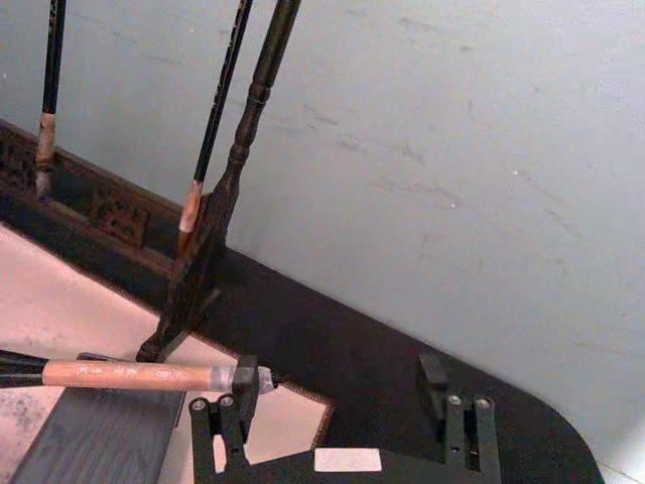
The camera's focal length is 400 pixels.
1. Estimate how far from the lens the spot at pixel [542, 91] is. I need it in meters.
0.342
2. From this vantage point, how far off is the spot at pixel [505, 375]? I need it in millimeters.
439
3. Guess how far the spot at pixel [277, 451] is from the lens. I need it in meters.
0.266
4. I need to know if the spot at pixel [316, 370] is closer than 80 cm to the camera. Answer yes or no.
Yes
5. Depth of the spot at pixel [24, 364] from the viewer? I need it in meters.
0.197
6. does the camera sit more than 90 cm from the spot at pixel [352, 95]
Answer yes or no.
No
